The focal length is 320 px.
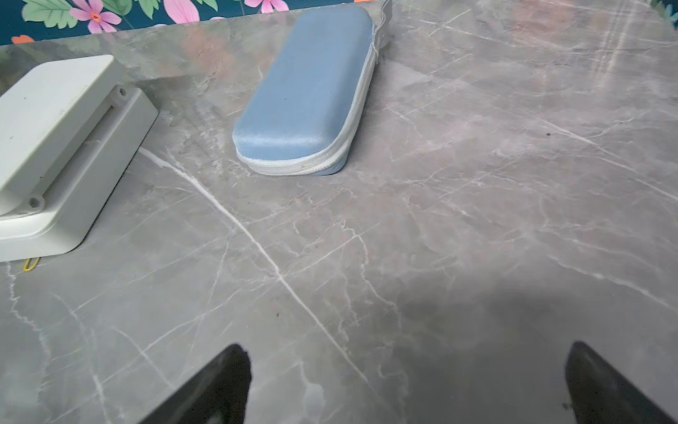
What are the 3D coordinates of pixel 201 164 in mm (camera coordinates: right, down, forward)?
(-107, -38, 280)

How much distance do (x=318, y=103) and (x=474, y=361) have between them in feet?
0.590

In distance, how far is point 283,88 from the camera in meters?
0.248

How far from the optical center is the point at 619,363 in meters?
0.131

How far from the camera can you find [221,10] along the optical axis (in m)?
0.452

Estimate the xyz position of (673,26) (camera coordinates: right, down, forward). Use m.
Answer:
(0.351, -0.183, 0.259)

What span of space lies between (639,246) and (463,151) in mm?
117

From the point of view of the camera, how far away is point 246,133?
0.233 metres

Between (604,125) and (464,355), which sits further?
(604,125)

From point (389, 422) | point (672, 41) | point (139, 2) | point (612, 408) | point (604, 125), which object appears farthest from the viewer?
point (139, 2)

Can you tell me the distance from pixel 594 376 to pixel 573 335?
0.302 ft

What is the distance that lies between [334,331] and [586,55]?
0.301 metres

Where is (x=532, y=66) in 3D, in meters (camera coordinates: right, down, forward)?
(0.173, -0.122, 0.248)

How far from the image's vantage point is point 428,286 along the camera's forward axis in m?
0.175

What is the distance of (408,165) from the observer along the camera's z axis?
22.3cm

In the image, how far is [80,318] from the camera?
225 mm

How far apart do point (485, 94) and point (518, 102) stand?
0.027 m

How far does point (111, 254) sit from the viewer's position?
248 mm

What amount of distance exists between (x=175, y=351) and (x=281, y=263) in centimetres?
6.6

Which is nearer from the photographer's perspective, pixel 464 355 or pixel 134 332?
pixel 464 355

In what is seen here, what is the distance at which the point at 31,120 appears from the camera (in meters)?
0.253

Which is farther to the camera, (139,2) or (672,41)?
(139,2)

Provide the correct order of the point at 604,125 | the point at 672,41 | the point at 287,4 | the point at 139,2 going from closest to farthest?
the point at 604,125, the point at 672,41, the point at 287,4, the point at 139,2
